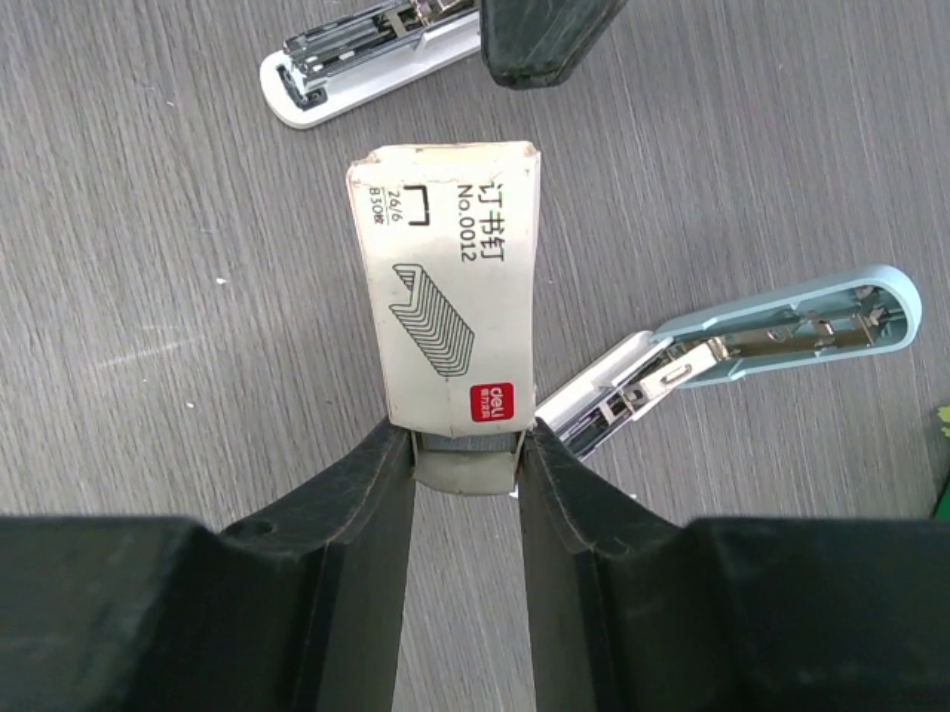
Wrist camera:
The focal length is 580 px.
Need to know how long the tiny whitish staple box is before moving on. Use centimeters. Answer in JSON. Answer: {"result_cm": 5.7}
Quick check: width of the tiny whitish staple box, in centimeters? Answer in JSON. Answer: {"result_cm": 2.9}
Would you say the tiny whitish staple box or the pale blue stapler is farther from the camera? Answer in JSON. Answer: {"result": "pale blue stapler"}
